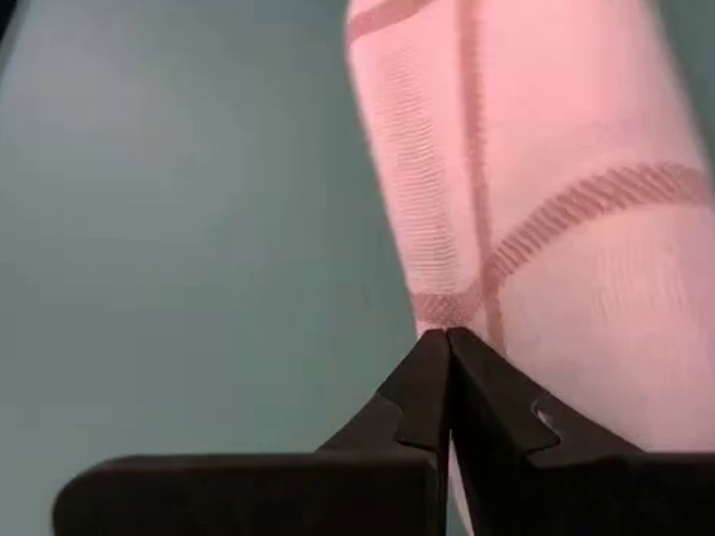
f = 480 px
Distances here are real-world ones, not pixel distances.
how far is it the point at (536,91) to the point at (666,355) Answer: ~0.07 meters
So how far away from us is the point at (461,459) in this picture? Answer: ~0.09 meters
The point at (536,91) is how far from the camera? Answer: ~0.11 meters
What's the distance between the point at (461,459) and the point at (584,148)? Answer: ~0.07 meters
